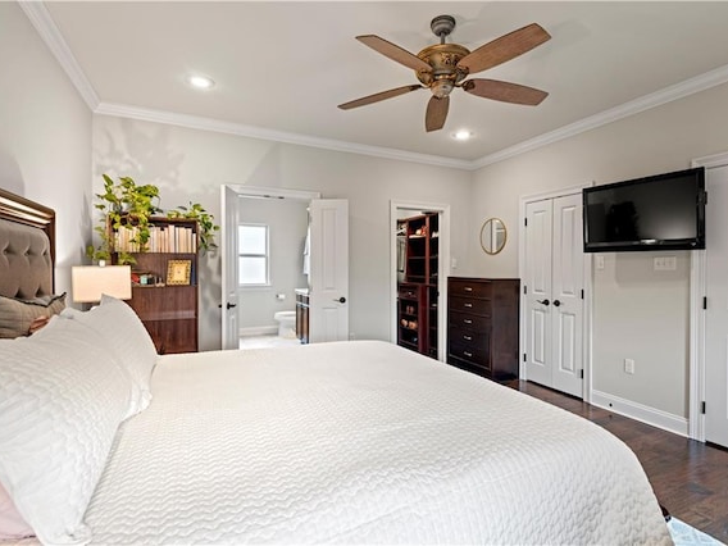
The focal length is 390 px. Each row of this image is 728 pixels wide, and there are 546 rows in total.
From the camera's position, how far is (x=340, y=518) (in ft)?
2.80

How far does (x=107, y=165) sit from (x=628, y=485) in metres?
4.11

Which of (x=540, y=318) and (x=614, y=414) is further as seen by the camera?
(x=540, y=318)

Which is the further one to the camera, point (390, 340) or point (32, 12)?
point (390, 340)

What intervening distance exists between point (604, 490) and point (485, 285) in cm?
331

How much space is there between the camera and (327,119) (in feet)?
12.0

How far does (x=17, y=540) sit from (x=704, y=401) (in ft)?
12.5

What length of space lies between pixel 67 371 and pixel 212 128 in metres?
3.33

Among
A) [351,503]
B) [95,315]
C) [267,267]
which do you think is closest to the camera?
[351,503]

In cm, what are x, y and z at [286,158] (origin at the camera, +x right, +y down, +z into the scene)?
(-81, -120, 410)

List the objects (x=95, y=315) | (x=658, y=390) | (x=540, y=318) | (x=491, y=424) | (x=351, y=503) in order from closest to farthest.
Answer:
(x=351, y=503)
(x=491, y=424)
(x=95, y=315)
(x=658, y=390)
(x=540, y=318)

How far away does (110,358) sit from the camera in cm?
125

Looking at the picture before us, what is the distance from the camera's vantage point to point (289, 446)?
108cm

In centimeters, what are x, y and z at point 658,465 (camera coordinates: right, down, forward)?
(193, 127, 248)

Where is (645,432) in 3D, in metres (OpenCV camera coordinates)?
(2.22, 1.25, 2.98)

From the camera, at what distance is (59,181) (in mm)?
2557

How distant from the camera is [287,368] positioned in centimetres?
194

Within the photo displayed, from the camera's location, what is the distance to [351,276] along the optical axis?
446 centimetres

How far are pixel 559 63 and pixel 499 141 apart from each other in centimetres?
166

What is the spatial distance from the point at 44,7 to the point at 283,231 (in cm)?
527

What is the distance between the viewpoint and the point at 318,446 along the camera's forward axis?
1083 mm

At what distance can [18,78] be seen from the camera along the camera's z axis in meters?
2.00

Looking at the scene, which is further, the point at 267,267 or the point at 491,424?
the point at 267,267
